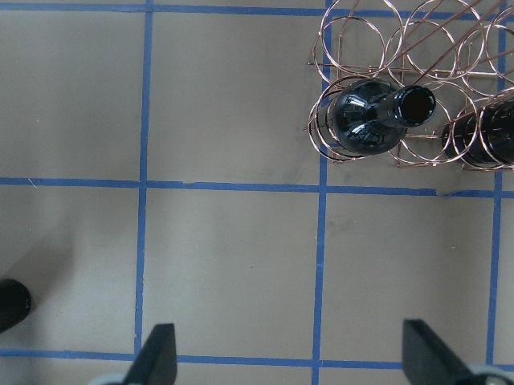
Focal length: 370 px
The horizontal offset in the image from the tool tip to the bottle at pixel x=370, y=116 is 8 cm to the right.
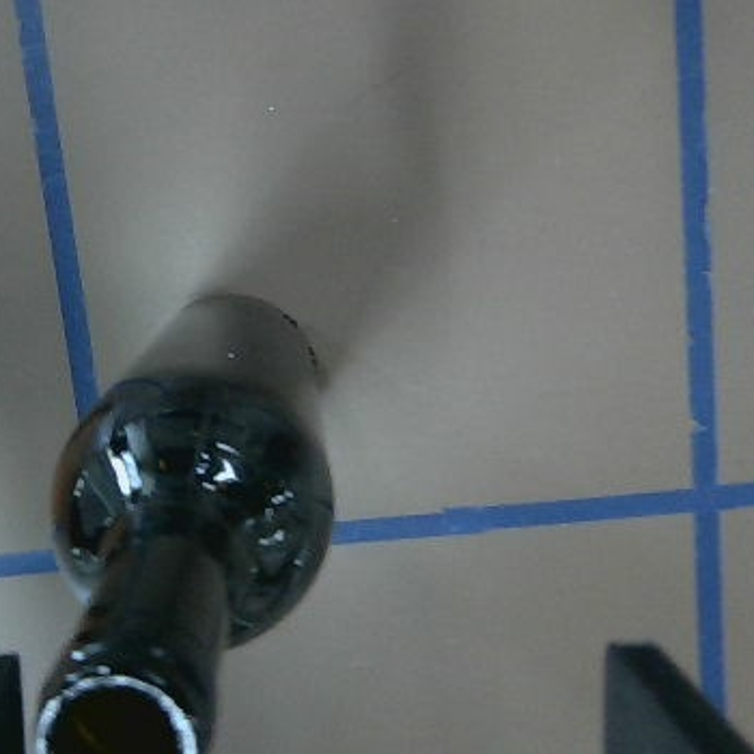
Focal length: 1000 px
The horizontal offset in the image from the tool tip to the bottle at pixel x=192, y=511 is 2 cm to the left.
